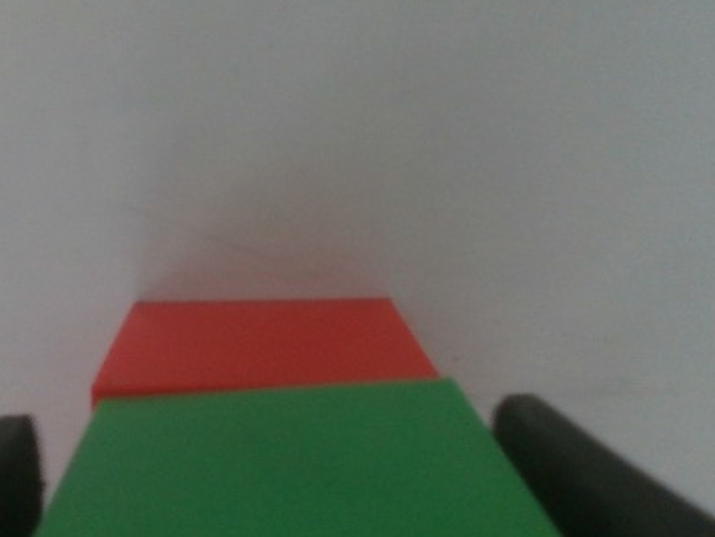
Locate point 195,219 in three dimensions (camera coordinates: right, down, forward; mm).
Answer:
(-30, -9, 167)

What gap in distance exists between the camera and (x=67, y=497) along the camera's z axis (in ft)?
0.292

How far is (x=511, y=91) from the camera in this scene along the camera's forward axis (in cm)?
17.0

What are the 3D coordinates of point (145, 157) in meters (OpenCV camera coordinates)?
(-0.039, -0.021, 0.164)

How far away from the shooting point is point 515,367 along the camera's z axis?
18.1 cm

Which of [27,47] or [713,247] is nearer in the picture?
[27,47]

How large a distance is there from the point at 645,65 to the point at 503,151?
30 millimetres

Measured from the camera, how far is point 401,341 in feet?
0.496

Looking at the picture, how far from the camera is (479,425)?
119mm

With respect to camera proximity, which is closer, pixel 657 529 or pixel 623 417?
pixel 657 529

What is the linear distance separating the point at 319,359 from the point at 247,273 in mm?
38

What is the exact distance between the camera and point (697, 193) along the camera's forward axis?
0.584 feet

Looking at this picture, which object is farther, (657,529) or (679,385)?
(679,385)

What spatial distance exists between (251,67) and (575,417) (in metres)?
0.092

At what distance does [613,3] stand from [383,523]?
0.383ft

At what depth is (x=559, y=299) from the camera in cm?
17.9

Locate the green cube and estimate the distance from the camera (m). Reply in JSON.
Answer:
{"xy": [289, 497], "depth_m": 0.092}

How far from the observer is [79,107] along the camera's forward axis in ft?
0.528
